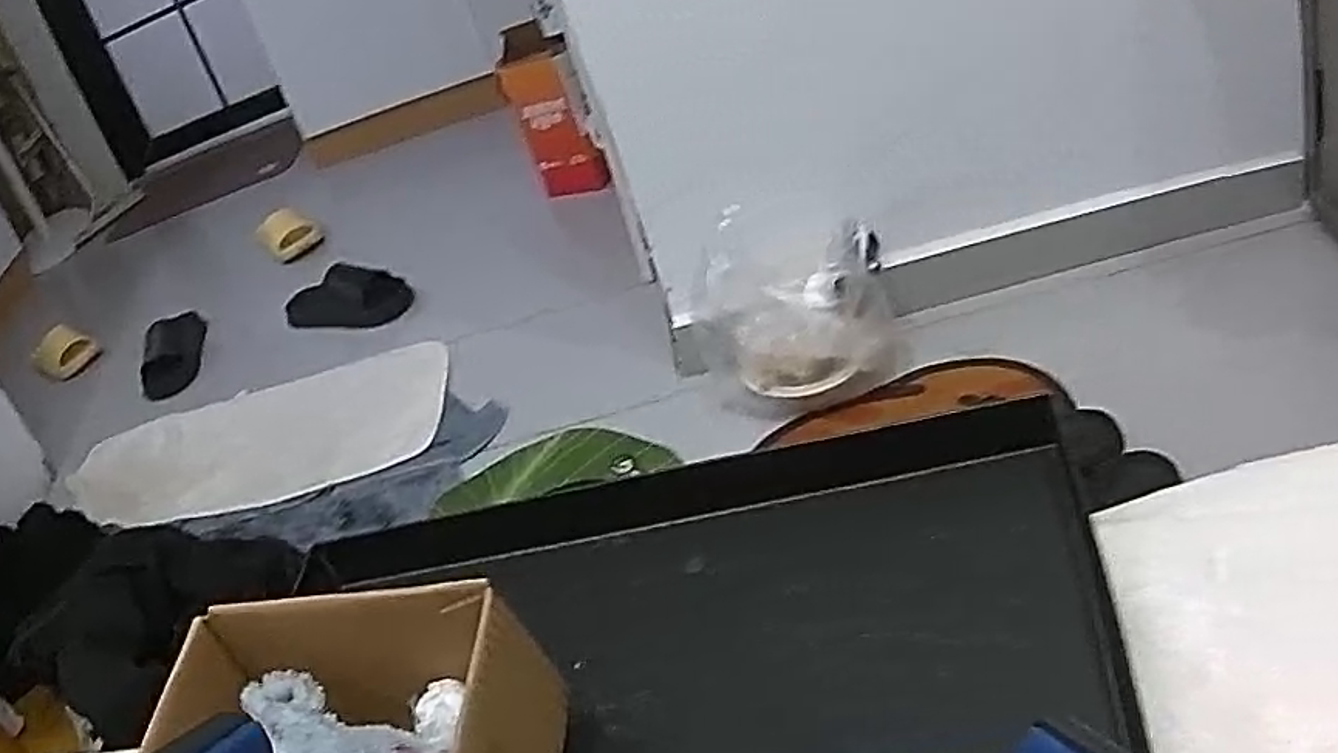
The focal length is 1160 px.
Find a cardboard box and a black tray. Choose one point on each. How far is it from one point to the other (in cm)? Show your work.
Cardboard box: at (535, 79), depth ≈ 183.9 cm
Black tray: at (811, 651), depth ≈ 48.5 cm
Difference across the image ≈ 73.7 cm
Depth difference = 183.9 - 48.5 = 135.4 cm
Total distance = √(difference across the image² + depth difference²) = √(73.7² + 135.4²) = 154.2 cm
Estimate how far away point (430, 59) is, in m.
2.346
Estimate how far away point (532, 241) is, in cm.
186.3
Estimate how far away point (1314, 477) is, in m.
0.455
